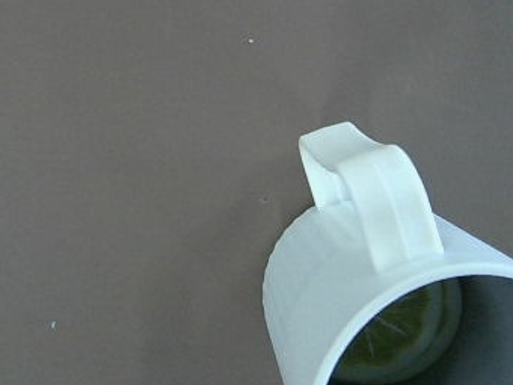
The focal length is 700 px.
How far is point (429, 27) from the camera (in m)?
0.260
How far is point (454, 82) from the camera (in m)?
0.262
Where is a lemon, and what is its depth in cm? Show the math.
Position in the image: (411, 332)
Endpoints: (349, 383), (460, 294)
Span in pixels = √((460 − 349)² + (383 − 294)²) = 142 px
Real span ≈ 5.1 cm
Depth = focal length × real span ÷ span in pixels = 700 × 5.1 ÷ 142 = 25.1 cm
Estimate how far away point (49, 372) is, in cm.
26.4
